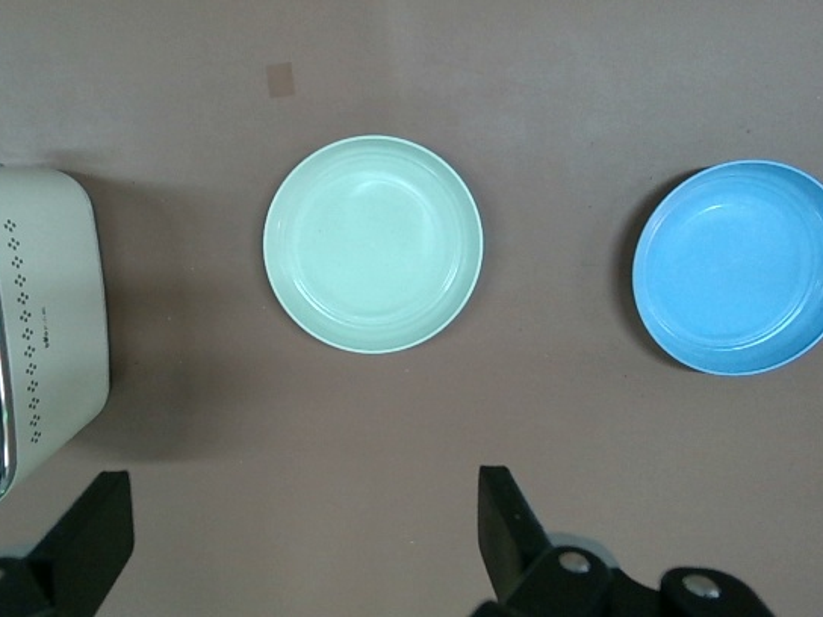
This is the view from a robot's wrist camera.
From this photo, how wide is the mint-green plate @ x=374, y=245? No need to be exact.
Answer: 199 millimetres.
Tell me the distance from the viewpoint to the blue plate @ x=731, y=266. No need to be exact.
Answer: 542 millimetres.
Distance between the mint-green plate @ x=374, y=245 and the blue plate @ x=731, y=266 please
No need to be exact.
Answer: 334 millimetres.
